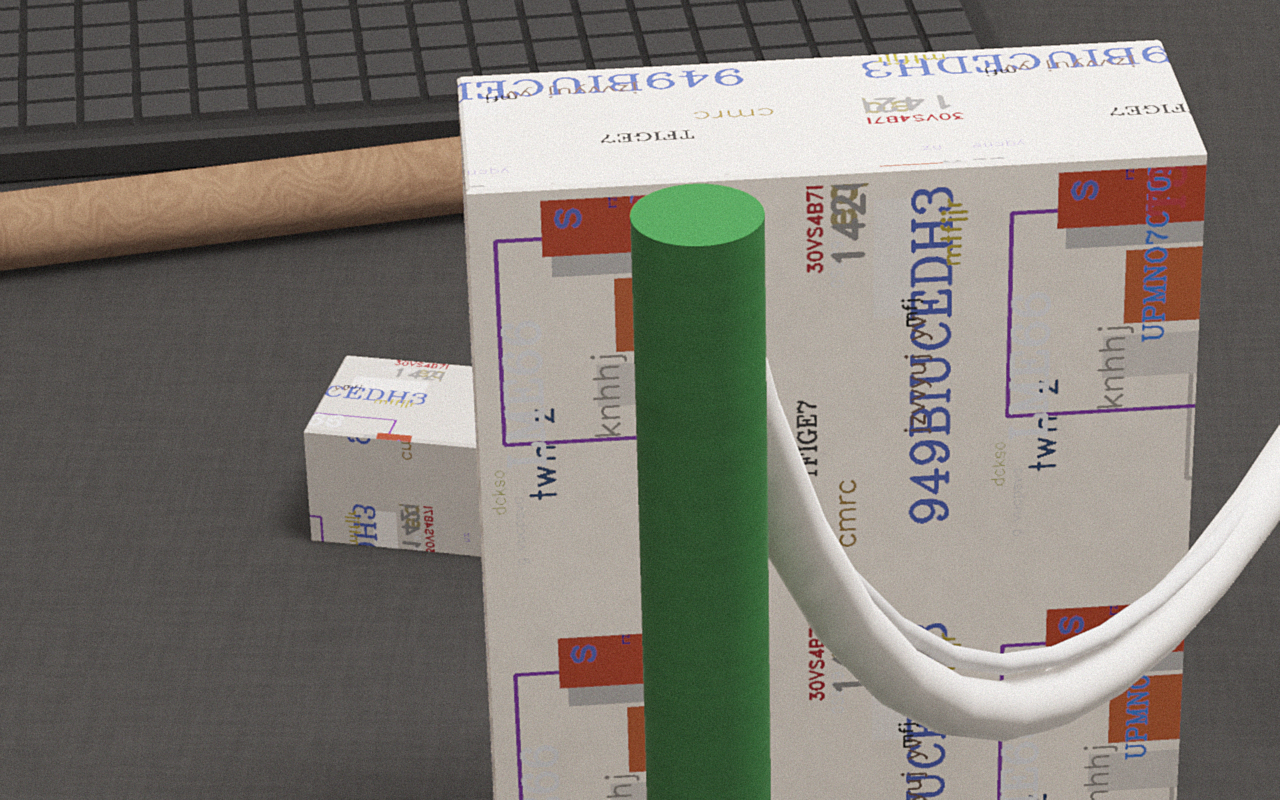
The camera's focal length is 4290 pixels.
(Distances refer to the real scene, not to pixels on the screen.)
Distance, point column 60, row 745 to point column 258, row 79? Close to 14.5 inches.
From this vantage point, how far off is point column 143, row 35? 58.0 inches, roughly.
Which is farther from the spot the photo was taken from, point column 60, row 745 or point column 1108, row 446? Point column 60, row 745, it's more distant.
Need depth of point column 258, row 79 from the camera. Estimated at 56.7 inches.
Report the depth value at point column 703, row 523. Looks like 23.4 inches.
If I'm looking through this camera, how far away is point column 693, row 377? Estimated at 22.9 inches.
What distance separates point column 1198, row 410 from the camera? I'd say 50.0 inches.
